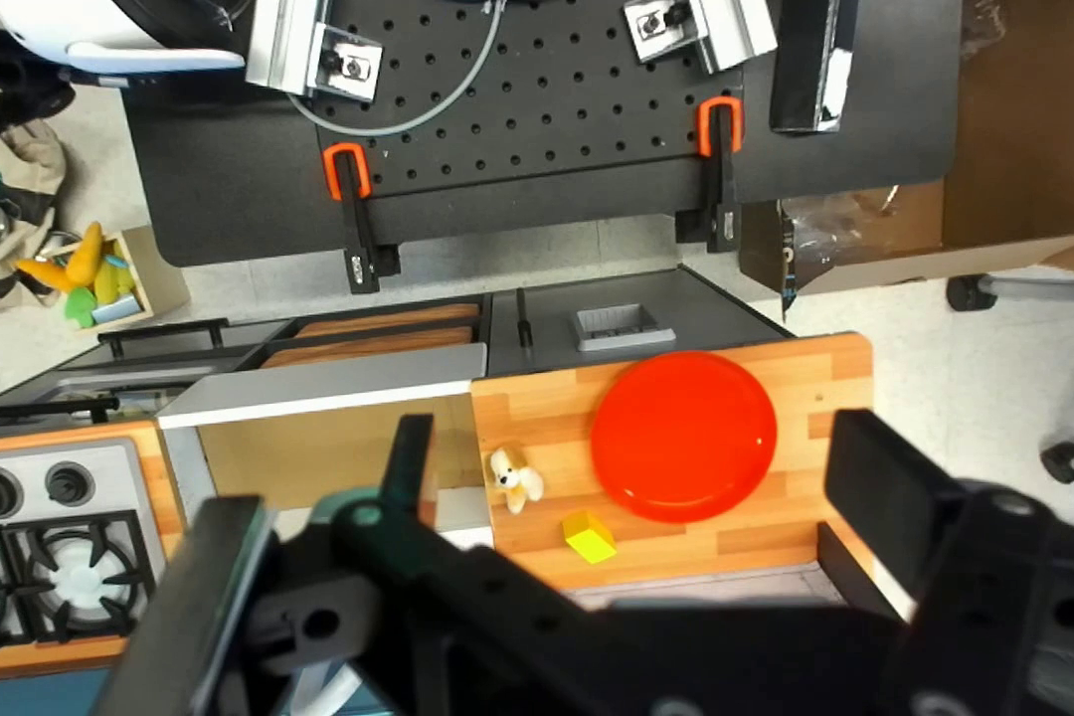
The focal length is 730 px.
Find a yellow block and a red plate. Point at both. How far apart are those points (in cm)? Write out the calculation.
Yellow block: at (588, 538), depth ≈ 71.4 cm
Red plate: at (684, 439), depth ≈ 71.5 cm
Gap across the image ≈ 13.6 cm
Depth gap = 71.5 − 71.4 = 0.1 cm
Total distance = √(gap across the image² + depth gap²) = √(13.6² + 0.1²) = 13.6 cm
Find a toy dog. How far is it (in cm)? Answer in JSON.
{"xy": [515, 477], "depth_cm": 70.8}
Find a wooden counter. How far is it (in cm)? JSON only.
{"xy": [801, 369], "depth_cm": 70.7}
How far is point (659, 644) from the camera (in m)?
0.087
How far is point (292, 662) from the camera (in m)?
0.113
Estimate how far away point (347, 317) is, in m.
1.221
